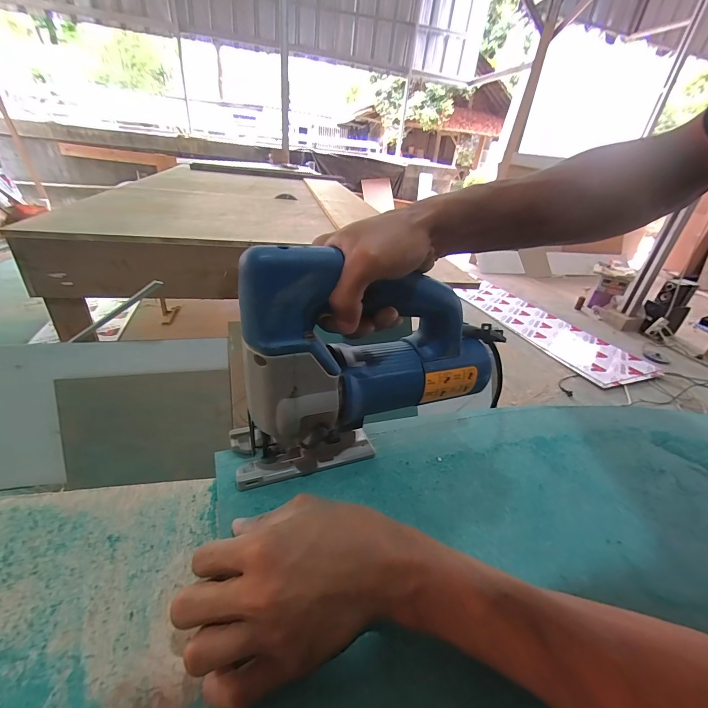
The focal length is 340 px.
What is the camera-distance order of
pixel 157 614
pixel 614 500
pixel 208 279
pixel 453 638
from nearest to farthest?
pixel 453 638, pixel 157 614, pixel 614 500, pixel 208 279

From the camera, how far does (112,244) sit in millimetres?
943

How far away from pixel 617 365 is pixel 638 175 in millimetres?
2531

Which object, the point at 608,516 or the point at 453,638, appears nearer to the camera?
the point at 453,638

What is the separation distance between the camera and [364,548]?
20.6 centimetres

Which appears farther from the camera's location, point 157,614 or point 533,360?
point 533,360

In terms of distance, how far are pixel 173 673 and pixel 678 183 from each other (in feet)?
1.76

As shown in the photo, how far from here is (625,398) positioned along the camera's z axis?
1927mm

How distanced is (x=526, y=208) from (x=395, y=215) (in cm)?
12.0

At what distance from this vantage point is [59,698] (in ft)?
0.61

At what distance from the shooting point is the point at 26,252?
3.006 feet

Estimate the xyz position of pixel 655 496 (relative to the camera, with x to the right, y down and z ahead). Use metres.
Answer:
(0.303, 0.143, 0.343)

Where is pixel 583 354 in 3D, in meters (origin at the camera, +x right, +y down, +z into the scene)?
(1.638, 0.002, 2.428)

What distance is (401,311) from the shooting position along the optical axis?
0.974ft

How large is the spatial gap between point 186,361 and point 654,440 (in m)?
1.15

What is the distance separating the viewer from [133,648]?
20.7cm

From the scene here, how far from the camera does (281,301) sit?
0.786 feet

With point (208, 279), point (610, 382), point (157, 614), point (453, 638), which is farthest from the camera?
point (610, 382)

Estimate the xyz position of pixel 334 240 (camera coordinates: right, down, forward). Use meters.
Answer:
(-0.015, -0.086, 0.261)

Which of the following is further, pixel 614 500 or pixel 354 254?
pixel 614 500

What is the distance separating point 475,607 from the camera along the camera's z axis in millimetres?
193

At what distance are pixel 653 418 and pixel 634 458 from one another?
0.11 meters

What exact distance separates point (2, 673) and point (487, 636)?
27.4cm
